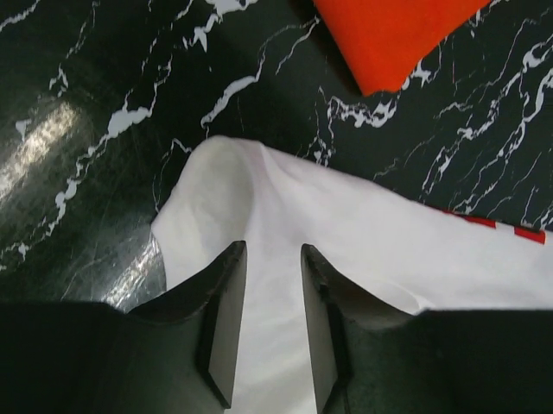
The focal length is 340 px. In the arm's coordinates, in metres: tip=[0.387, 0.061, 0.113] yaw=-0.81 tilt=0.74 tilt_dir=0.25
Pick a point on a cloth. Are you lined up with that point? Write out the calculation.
Cloth: pixel (383, 38)
Going straight down, the gripper lands at: (219, 207)
Error right in the image ~ 0.115 m
Error up in the image ~ 0.117 m
Image right, in the arm's axes = (cos(yaw), sin(yaw)) = (cos(-0.81), sin(-0.81)) = (0.689, -0.724)
Image up, in the arm's axes = (-sin(yaw), cos(yaw)) = (0.724, 0.689)
Move = error right * image right + error up * image up = 0.115 * (0.689, -0.724) + 0.117 * (0.724, 0.689) = (0.164, -0.003) m
Target = tip + move = (0.387, 0.061) + (0.164, -0.003) = (0.551, 0.058) m
Distance to move = sqrt(0.164**2 + (-0.003)**2) = 0.164 m
Lined up (within 0.02 m)? 0.164 >= 0.02, so no
